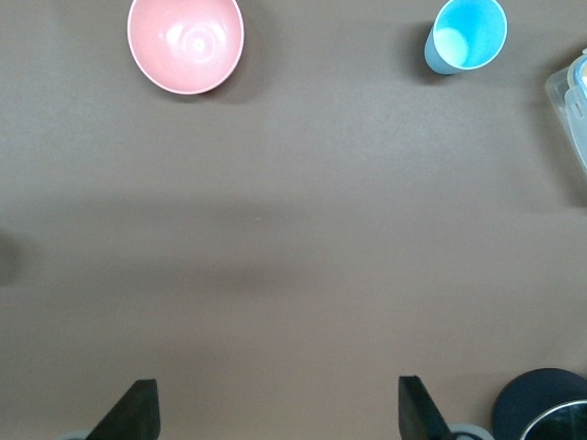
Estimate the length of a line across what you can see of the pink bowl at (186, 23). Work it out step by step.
Real size ≈ 13.2 cm
Opposite edges: (128, 36), (243, 36)
Apparent size = 243 - 128 = 115 px
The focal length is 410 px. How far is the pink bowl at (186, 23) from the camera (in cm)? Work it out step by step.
Distance = focal length * real size / apparent size = 410 * 13.2 / 115 = 47.1 cm
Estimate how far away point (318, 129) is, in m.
0.52
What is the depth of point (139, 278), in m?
0.57
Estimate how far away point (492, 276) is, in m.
0.55
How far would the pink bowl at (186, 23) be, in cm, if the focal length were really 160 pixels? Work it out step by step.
Distance = focal length * real size / apparent size = 160 * 13.2 / 115 = 18.4 cm
